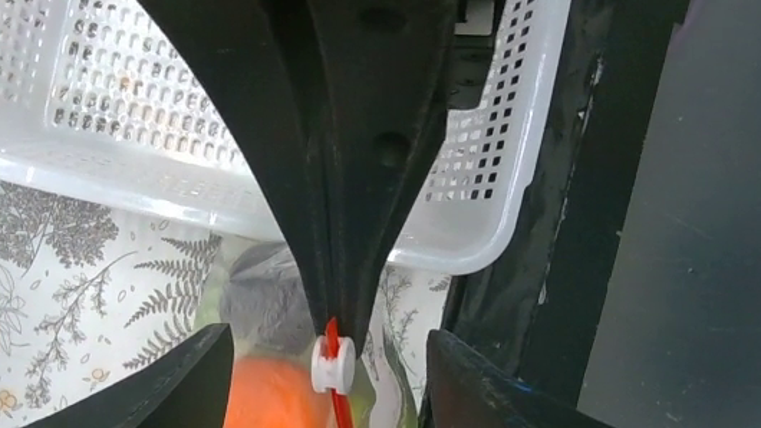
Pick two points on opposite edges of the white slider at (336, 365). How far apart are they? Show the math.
Real size ≈ 1.3 cm
Endpoints: (312, 365), (355, 365)
Size in pixels = 355 - 312 = 43 px
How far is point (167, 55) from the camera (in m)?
0.401
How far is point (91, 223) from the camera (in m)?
0.398
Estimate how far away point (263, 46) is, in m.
0.096
